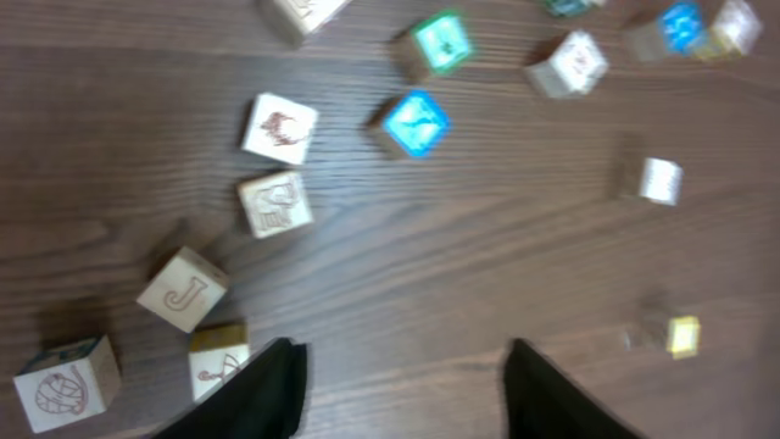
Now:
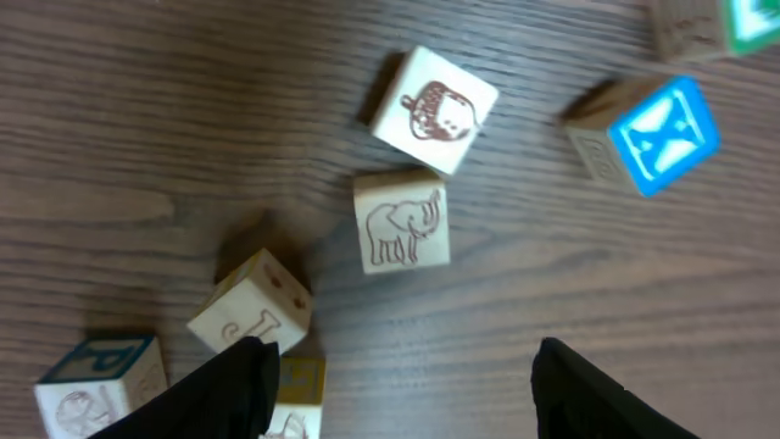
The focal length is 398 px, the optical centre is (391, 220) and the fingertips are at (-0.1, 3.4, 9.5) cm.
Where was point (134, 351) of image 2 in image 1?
[90, 345]
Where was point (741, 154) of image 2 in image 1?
[479, 130]
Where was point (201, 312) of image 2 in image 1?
[145, 289]
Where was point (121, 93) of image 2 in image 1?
[56, 153]
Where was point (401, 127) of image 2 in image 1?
[260, 141]
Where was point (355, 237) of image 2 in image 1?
[246, 217]
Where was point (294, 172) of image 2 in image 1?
[196, 188]
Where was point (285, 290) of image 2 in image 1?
[206, 266]
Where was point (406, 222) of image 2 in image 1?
[278, 198]
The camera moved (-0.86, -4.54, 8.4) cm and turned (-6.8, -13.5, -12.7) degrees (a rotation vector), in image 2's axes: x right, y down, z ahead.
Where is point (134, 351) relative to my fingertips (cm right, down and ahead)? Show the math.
In image 1: (90, 345)
Lens distortion: small
With the camera's turn undone = (90, 345) rotated by (6.8, 13.5, 12.7) degrees = (209, 233)
Disparity in y = 233 - 351 = -118 px
Pixels from centre = 233 - 220 = 13 px
Depth = (focal length * move down - pixels from centre * move ahead) / disparity = (398 * (-4.54) - 13 * 8.4) / (-118) = (-1806.92 - 109.2) / (-118) = -1916.12 / (-118) = 16.2 cm
Right of the camera: about -10.6 cm
Down from the camera: about 5.5 cm
From the fingertips = (right, down, depth) - fingertips = (-10.6, 5.5, 16.2) - (-0.1, 3.4, 9.5) = (-10.5, 2.1, 6.7) cm
Is that point where the fingertips would close? no
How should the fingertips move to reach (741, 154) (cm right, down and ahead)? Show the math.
In image 1: (479, 130)
Lens distortion: small
With the camera's turn undone = (479, 130) rotated by (6.8, 13.5, 12.7) degrees = (616, 104)
Disparity in x = 616 - 741 = -125 px
Pixels from centre = 616 - 391 = 225 px
Depth = (focal length * move right - pixels from centre * move ahead) / disparity = (398 * (-0.86) - 225 * 8.4) / (-125) = (-342.28 - 1890) / (-125) = -2232.28 / (-125) = 17.9 cm
Right of the camera: about 16.0 cm
Down from the camera: about -3.0 cm
From the fingertips = (right, down, depth) - fingertips = (16.0, -3.0, 17.9) - (-0.1, 3.4, 9.5) = (16.1, -6.4, 8.4) cm
Is that point where the fingertips would close? no
